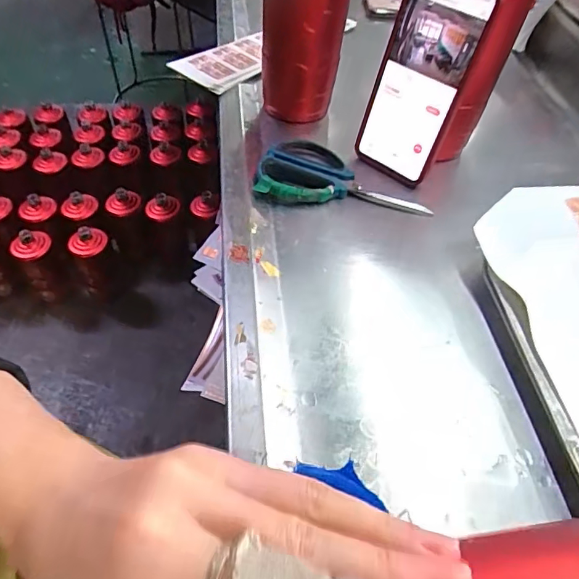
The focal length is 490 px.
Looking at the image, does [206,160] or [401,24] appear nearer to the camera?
[401,24]

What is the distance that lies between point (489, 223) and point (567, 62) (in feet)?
1.535

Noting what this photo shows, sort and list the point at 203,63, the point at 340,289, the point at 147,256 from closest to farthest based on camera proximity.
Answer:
the point at 340,289, the point at 203,63, the point at 147,256

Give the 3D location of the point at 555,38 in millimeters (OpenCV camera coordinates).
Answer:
(384, -363, 726)

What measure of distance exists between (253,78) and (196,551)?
0.559 m

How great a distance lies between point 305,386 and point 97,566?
0.193 meters

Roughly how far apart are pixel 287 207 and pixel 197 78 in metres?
0.233

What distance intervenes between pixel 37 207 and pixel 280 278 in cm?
86.0

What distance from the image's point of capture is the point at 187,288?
114.6cm

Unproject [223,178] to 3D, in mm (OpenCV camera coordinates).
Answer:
(-64, -107, 468)

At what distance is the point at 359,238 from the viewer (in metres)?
0.433

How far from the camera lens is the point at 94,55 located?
1914 mm

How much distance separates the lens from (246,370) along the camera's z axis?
0.332 meters

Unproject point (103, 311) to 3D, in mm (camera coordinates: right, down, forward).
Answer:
(-427, 51, 1099)

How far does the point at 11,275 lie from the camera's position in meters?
1.016

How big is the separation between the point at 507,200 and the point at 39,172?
3.574ft

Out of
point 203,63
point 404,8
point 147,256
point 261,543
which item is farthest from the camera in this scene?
point 147,256

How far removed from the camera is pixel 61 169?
1.158 meters

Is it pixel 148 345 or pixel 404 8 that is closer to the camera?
pixel 404 8

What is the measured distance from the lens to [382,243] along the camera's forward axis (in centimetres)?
43.0

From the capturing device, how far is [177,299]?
3.724 feet

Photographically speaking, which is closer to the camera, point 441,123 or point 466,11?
point 466,11

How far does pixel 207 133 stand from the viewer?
1277 mm
